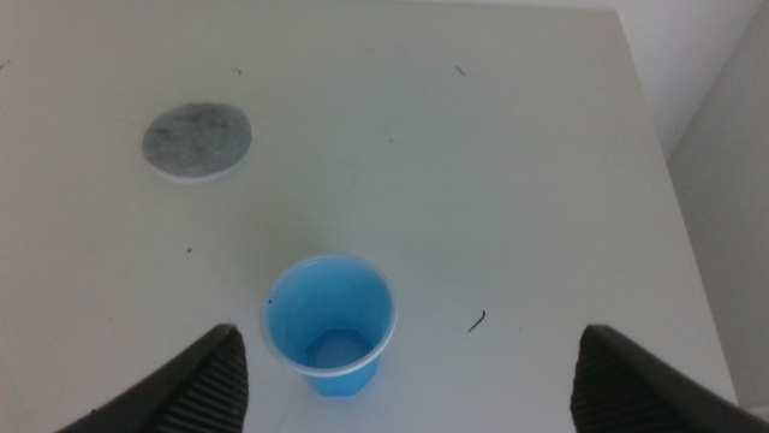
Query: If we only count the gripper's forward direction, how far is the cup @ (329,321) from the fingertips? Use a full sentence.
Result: Counting only the direction the gripper points, the cup @ (329,321) is ahead of the jaw tips by 200 millimeters.
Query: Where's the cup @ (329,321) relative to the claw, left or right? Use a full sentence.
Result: To line up with the cup @ (329,321), the gripper must shift left.
